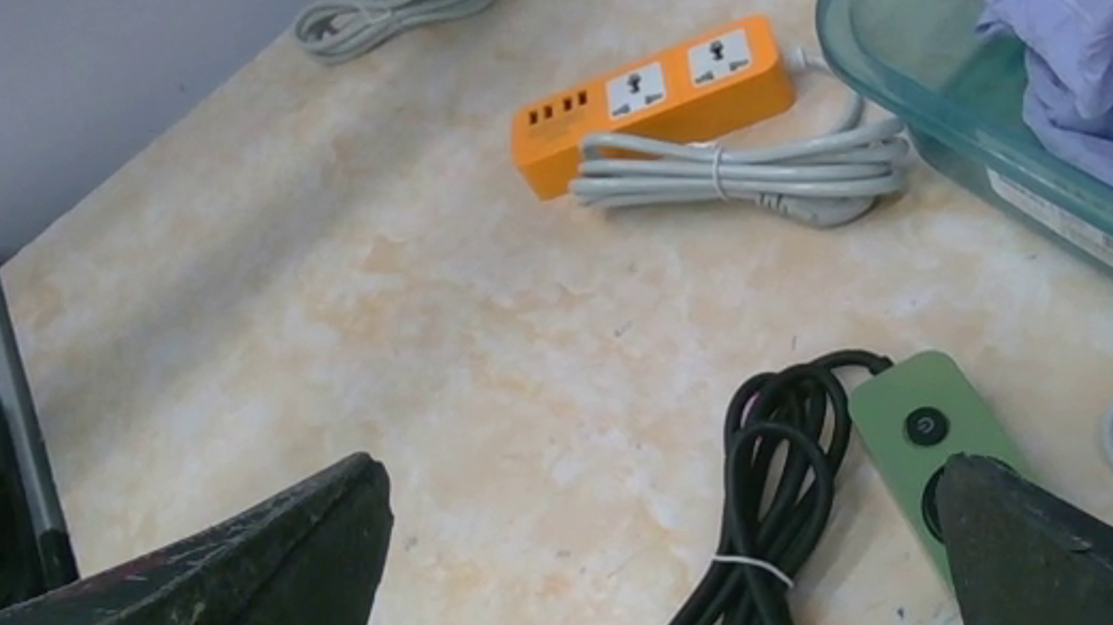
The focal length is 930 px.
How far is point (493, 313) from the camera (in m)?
0.50
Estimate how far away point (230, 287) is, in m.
0.61
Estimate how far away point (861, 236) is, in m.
0.44
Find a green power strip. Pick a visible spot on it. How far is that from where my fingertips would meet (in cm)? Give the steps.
Where the fingertips would meet: pixel (671, 472), depth ~ 14.9 cm
Green power strip: pixel (919, 412), depth ~ 35.0 cm
Forward = object depth - fingertip depth = 35.0 - 14.9 = 20.1 cm
Right of the fingertips ~ 8.8 cm
Down from the fingertips ~ 0.5 cm
Distance = sqrt(forward**2 + right**2 + down**2) = sqrt(20.1**2 + 8.8**2 + 0.5**2) = 21.9 cm
